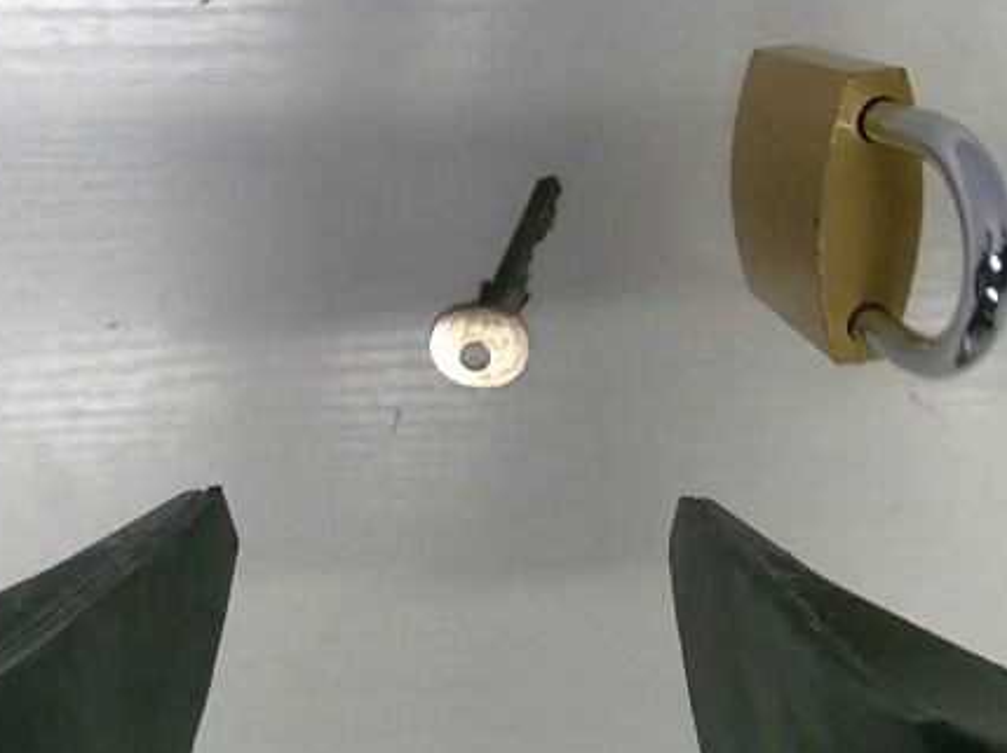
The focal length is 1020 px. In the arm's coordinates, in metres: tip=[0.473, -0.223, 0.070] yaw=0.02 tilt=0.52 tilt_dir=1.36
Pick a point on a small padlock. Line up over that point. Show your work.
Small padlock: at (834, 123)
Going straight down, the gripper lands at: (429, 378)
Error right in the picture ≈ 0.060 m
Error up in the picture ≈ 0.053 m
Picture right, in the arm's axes = (cos(yaw), sin(yaw)) = (cos(0.02), sin(0.02)) = (1.000, 0.020)
Picture up, in the arm's axes = (-sin(yaw), cos(yaw)) = (-0.020, 1.000)
Move = error right · picture right + error up · picture up = 0.060 · (1.000, 0.020) + 0.053 · (-0.020, 1.000) = (0.059, 0.054) m
Goal = tip + move = (0.473, -0.223) + (0.059, 0.054) = (0.532, -0.169) m
Length of the move = √(0.059² + 0.054²) = 0.080 m
Lined up to begin with (within 0.02 m)? 0.080 ≥ 0.02, so no
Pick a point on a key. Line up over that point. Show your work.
Key: at (475, 329)
Going straight down, the gripper lands at: (429, 378)
Error right in the picture ≈ 0.009 m
Error up in the picture ≈ 0.010 m
Picture right, in the arm's axes = (cos(yaw), sin(yaw)) = (cos(0.02), sin(0.02)) = (1.000, 0.020)
Picture up, in the arm's axes = (-sin(yaw), cos(yaw)) = (-0.020, 1.000)
Move = error right · picture right + error up · picture up = 0.009 · (1.000, 0.020) + 0.010 · (-0.020, 1.000) = (0.009, 0.010) m
Goal = tip + move = (0.473, -0.223) + (0.009, 0.010) = (0.482, -0.213) m
Length of the move = √(0.009² + 0.010²) = 0.013 m
Lined up to begin with (within 0.02 m)? 0.013 < 0.02, so yes
